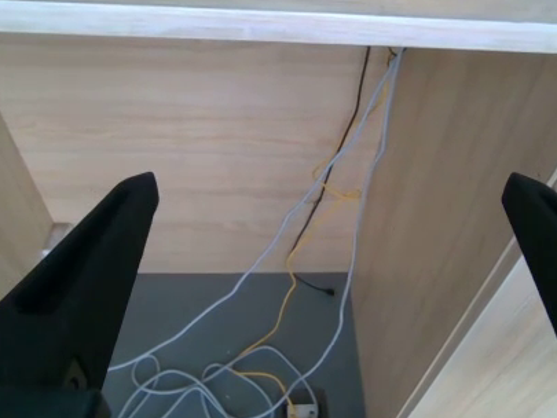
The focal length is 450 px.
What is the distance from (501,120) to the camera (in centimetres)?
45.3

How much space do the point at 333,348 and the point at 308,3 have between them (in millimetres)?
953

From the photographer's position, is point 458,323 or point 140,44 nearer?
point 458,323

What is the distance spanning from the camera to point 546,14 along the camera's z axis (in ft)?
0.903

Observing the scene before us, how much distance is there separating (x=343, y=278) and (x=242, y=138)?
19.87 inches

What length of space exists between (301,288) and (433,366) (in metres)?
0.575

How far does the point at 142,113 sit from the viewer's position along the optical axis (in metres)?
0.851

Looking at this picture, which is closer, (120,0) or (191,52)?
(120,0)

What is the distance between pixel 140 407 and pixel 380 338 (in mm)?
552

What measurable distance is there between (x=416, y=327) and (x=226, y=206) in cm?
51.2

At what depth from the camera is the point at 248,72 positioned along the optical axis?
78.3cm

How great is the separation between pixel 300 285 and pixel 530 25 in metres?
0.971

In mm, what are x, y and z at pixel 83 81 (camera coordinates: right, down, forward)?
(-342, -221, 803)

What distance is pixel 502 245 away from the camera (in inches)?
18.07

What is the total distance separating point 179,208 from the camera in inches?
41.13

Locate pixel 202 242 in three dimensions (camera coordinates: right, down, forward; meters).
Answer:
(-0.189, 0.086, 1.135)

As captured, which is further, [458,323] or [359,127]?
[359,127]

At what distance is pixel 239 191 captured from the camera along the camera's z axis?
3.278 feet

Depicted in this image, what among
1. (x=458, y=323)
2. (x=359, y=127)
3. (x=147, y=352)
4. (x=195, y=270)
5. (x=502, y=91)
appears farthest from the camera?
(x=195, y=270)

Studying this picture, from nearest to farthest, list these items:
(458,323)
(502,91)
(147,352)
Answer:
(502,91)
(458,323)
(147,352)

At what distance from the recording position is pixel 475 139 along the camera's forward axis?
0.505m

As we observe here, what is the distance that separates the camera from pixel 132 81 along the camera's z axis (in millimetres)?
801

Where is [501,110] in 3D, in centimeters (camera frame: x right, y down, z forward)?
(22.7, -10.0, 45.2)
